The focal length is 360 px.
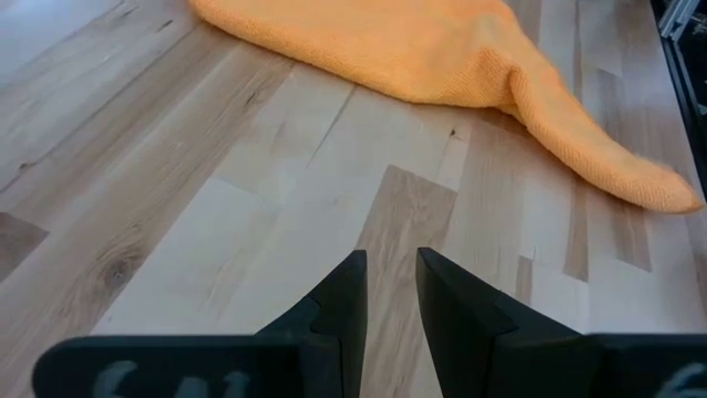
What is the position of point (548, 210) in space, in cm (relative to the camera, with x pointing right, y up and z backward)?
(12.4, -0.5, -22.9)

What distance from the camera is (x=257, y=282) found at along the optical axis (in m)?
0.168

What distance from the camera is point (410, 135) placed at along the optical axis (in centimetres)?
23.9

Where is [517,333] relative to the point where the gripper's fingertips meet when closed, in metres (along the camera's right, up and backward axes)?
(0.016, -0.002, 0.052)

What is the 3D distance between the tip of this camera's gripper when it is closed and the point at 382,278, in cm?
7.4

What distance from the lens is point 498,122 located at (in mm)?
262

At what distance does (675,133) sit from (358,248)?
30.4 centimetres

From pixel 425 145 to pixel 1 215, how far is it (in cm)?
22.5

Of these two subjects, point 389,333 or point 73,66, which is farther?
point 73,66

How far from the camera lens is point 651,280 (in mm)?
215

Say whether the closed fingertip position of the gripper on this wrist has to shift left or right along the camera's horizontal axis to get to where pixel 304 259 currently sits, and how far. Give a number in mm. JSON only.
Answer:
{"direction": "left", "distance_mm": 36}

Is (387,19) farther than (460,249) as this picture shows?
Yes

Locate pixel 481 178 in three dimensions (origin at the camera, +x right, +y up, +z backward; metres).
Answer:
(0.081, 0.016, -0.232)

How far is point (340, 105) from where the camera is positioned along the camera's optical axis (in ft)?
0.790

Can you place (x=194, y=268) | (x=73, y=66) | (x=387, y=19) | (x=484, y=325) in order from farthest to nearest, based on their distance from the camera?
(x=387, y=19) > (x=73, y=66) > (x=194, y=268) > (x=484, y=325)

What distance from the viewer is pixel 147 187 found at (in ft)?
0.600

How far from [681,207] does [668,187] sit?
0.014 metres

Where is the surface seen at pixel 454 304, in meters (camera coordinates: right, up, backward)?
(0.020, -0.021, -0.073)

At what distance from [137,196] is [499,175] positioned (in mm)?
215

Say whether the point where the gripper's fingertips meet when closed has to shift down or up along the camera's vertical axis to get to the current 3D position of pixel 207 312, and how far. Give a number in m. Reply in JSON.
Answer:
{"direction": "down", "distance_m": 0.029}

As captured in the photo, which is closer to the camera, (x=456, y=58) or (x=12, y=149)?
(x=12, y=149)

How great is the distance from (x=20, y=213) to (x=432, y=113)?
0.237m

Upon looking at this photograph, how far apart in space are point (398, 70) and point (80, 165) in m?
0.200

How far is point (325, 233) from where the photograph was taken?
7.40 inches

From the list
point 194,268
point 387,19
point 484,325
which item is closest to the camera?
point 484,325

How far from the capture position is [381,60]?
0.835ft

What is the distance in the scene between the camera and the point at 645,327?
0.196 metres
